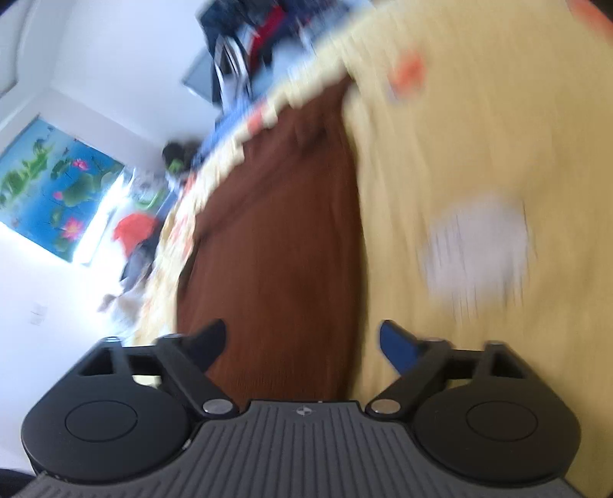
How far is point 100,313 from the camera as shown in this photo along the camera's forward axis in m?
0.822

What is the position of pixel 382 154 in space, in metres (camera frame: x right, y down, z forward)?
(0.073, -0.095, 0.246)

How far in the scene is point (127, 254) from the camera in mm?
1560

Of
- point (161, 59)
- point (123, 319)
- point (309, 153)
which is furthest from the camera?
point (161, 59)

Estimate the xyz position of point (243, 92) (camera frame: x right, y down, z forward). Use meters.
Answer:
(-0.434, -1.183, 1.780)

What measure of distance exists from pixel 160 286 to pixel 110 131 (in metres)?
2.882

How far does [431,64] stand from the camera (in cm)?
23.7

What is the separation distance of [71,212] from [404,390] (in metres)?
2.856

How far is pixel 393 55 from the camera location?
30.7 cm

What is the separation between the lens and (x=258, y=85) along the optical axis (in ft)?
5.810

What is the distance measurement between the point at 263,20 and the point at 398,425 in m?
2.123

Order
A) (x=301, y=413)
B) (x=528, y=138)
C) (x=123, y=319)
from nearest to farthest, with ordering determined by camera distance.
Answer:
(x=301, y=413), (x=528, y=138), (x=123, y=319)

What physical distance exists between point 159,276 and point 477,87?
0.865 meters

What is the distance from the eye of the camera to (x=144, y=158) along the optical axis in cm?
268.9

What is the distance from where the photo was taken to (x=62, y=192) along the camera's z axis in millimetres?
1895

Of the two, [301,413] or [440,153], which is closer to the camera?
[301,413]

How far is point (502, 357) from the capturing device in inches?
2.88

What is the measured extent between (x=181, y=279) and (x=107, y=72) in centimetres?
306.0

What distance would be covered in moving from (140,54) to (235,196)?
2.747 metres

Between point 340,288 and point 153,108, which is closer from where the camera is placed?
point 340,288

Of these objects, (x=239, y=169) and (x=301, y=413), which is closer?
(x=301, y=413)

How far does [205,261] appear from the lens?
0.483 metres

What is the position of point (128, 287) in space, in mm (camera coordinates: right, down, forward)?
(-775, 133, 1091)
